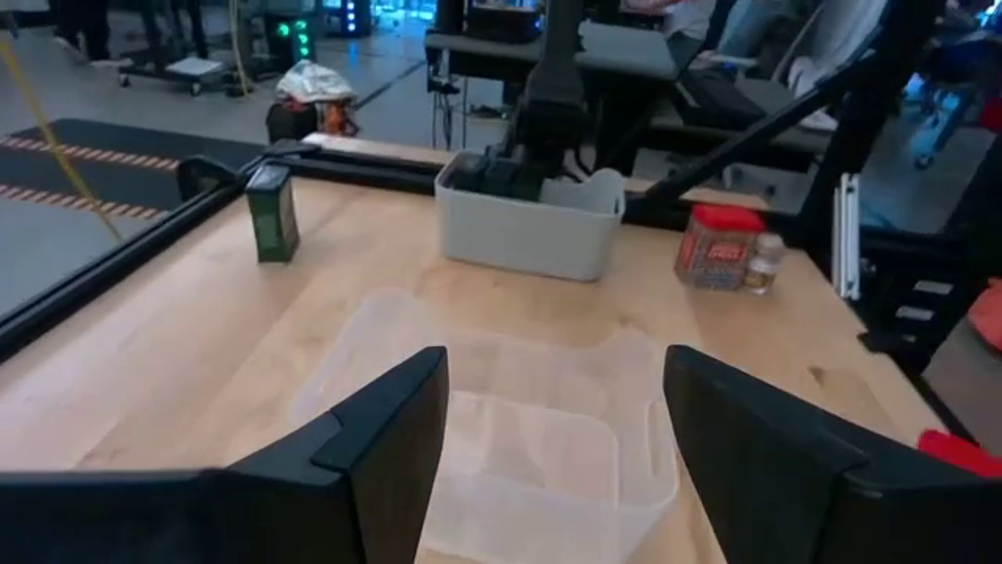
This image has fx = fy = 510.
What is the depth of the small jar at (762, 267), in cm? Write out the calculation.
Physical size ~ 6.7 cm
Edge pixels: (754, 292), (774, 233)
Apparent size = sqrt((774 - 754)**2 + (292 - 233)**2) = 62 px
Distance = focal length * physical size / apparent size = 510 * 6.7 / 62 = 55.1 cm
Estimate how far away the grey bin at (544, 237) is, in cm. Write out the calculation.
Physical size ~ 17.8 cm
Edge pixels: (437, 205), (616, 227)
Apparent size = sqrt((616 - 437)**2 + (227 - 205)**2) = 180 px
Distance = focal length * physical size / apparent size = 510 * 17.8 / 180 = 50.4 cm
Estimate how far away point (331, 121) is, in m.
2.610
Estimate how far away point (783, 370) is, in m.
0.448
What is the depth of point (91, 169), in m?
2.545
